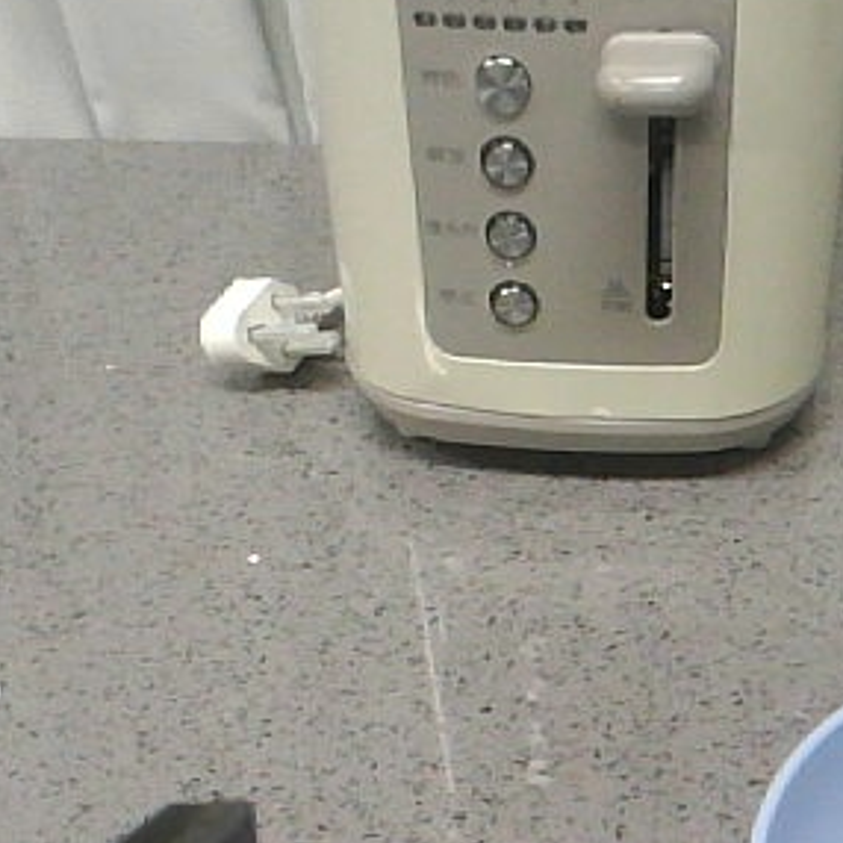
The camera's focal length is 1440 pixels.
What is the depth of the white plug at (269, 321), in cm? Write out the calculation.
Real size ~ 3.0 cm
Endpoints: (269, 278), (269, 369)
Size in pixels = 369 - 278 = 91 px
Distance = focal length * real size / size in pixels = 1440 * 3.0 / 91 = 47.5 cm
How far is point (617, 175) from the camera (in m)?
0.376
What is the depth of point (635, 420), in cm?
42.3
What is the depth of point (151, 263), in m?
0.558
